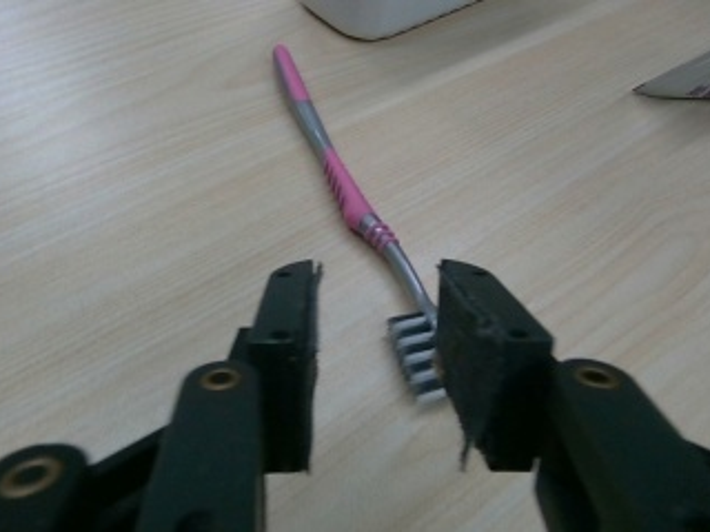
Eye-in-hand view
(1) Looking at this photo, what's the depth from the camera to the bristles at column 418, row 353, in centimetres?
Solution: 15.2cm
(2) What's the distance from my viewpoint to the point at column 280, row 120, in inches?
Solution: 8.5in
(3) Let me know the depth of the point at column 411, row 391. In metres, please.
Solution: 0.150m
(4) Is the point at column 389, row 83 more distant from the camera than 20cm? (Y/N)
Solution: Y
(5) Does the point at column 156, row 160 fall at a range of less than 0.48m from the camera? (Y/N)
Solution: Y
